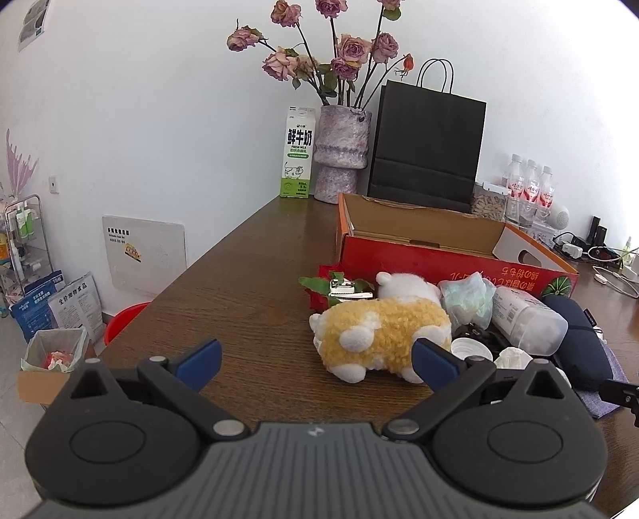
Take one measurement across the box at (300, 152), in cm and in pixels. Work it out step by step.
Real span ≈ 6.8 cm
Opposite edges: (284, 151), (312, 153)
Span in the image = √((312 − 284)² + (153 − 151)²) = 28 px
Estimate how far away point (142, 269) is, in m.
1.018
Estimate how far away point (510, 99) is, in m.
0.610
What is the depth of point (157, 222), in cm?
92.7
